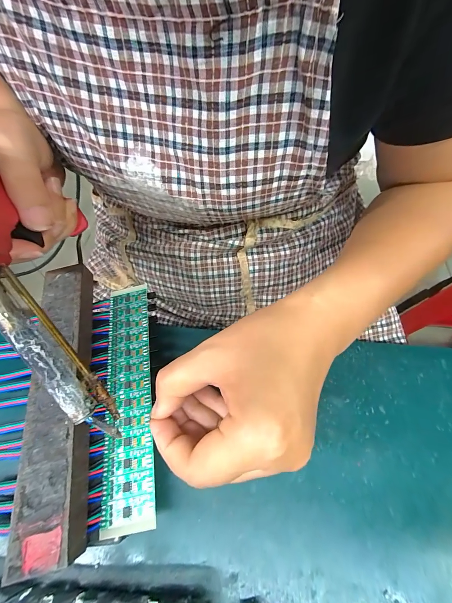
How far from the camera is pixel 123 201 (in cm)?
22.6

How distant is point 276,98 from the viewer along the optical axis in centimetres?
13.8

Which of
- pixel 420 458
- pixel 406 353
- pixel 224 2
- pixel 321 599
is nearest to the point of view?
pixel 224 2

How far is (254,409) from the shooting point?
0.118m

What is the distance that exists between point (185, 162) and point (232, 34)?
67 mm

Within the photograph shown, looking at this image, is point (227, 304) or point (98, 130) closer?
point (98, 130)

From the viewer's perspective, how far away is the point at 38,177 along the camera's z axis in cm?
16.6

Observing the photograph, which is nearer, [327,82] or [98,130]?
[327,82]

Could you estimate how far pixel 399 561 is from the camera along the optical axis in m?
0.145

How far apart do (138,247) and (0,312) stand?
0.178 metres

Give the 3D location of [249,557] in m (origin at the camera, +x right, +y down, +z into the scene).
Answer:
(0.014, 0.147, 0.150)

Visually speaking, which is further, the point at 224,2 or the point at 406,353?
the point at 406,353

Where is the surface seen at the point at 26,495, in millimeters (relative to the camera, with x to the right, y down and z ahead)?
(-107, 104, 140)

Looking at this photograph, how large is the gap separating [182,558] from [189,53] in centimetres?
27.3

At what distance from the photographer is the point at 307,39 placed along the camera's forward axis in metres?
0.119

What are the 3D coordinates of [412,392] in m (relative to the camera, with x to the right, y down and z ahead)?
(0.135, 0.066, 0.188)

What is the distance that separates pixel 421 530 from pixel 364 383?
0.274ft

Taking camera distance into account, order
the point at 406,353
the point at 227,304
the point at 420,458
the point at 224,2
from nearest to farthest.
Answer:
the point at 224,2
the point at 420,458
the point at 406,353
the point at 227,304

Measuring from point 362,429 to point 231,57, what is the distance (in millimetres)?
231

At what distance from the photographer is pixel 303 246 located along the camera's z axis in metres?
0.287

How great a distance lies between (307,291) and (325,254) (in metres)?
0.177

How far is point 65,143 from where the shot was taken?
0.183 metres

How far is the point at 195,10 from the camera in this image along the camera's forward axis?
11.7 cm
